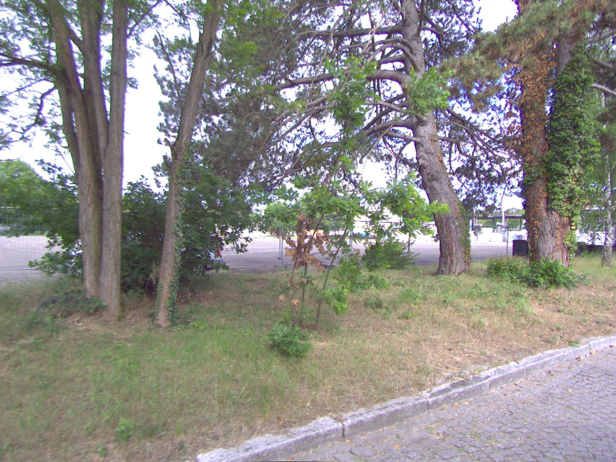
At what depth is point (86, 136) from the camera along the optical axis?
5.08 metres

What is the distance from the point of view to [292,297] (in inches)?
295

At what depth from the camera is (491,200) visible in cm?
1735

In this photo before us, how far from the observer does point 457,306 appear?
6.21 meters

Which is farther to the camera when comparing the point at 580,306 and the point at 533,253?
the point at 533,253

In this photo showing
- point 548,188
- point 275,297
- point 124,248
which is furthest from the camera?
point 548,188

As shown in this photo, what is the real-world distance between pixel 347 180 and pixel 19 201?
44.9 feet

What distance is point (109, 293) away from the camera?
16.2ft

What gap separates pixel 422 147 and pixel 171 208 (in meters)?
8.16

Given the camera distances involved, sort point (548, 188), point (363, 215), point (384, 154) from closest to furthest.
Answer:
1. point (363, 215)
2. point (548, 188)
3. point (384, 154)

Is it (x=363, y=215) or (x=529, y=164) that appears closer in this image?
(x=363, y=215)

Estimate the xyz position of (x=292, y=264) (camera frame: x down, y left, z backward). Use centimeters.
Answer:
(42, 21, -500)

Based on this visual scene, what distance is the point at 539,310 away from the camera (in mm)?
6254

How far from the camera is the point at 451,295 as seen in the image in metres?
6.66

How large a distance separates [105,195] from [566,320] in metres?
6.94

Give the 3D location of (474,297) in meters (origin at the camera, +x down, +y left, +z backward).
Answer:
(1.08, -2.81, -6.54)

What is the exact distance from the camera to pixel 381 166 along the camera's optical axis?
17.9m

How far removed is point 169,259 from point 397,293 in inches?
161

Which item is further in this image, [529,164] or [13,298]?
[529,164]

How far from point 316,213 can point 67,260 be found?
5478 millimetres

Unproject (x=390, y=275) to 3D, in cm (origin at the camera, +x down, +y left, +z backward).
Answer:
(116, -223, -1035)

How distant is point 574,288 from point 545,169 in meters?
2.82

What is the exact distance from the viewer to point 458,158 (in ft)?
48.4
